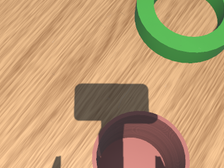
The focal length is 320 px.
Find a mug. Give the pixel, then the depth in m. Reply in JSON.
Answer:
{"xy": [136, 166], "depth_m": 0.299}

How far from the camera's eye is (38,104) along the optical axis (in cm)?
32.3

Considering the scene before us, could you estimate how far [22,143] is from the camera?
0.307m

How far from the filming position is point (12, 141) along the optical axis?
30.8 centimetres

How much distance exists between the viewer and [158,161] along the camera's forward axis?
0.301 m

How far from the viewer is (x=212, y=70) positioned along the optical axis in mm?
345

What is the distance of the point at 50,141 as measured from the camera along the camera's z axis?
30.9 cm

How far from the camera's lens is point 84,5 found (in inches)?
14.58

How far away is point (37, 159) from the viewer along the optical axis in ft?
0.990
